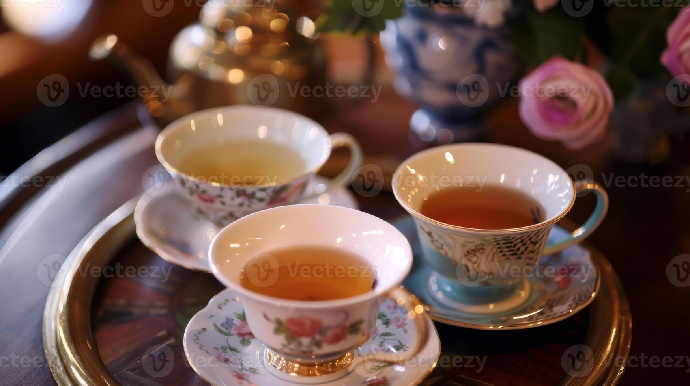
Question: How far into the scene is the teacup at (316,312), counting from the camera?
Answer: 37.6 cm

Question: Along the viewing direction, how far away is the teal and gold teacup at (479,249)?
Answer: 43.4 cm

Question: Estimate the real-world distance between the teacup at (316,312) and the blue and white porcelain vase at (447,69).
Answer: 24.7 cm

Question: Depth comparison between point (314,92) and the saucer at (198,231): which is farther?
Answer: point (314,92)

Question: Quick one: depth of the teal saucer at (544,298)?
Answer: 45.7 cm

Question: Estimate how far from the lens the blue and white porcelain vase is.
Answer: 56.1 cm

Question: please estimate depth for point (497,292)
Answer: 45.9 cm

